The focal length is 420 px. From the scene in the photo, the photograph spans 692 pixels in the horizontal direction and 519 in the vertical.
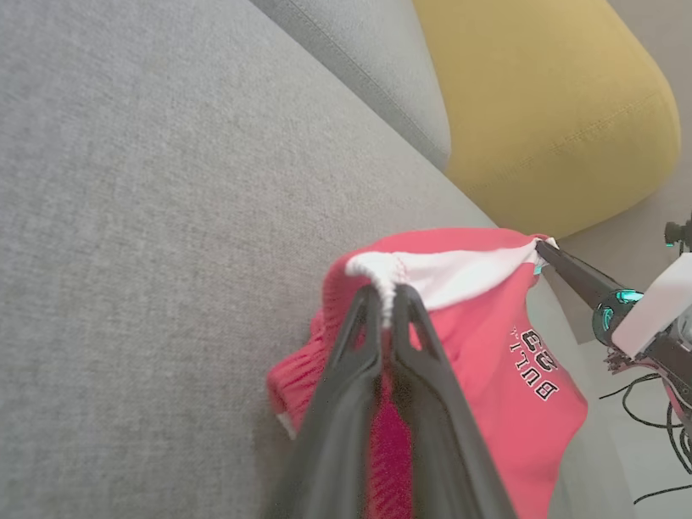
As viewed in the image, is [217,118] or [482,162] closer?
[217,118]

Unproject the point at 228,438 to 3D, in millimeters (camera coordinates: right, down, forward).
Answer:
(-35, 54, 127)

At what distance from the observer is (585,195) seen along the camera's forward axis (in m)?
0.729

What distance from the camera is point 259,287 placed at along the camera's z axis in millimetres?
160

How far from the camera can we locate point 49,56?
0.136 m

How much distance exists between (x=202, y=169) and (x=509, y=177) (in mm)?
644

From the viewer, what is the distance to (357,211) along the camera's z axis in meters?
0.240

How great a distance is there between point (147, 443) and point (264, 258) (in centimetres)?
7.8

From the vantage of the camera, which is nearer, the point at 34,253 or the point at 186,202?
the point at 34,253

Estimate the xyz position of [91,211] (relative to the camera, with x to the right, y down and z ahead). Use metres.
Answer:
(-0.073, -0.014, 0.125)

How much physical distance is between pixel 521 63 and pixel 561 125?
0.172m

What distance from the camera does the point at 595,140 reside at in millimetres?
631

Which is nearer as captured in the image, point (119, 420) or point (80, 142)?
point (119, 420)

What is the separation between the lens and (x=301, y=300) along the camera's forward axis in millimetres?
174

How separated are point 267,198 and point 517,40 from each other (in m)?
0.781

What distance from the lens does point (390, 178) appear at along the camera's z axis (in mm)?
306

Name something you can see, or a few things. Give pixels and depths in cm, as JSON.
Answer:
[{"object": "yellow cushion", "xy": [546, 82], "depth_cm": 68.1}]

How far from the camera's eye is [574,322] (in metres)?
0.825
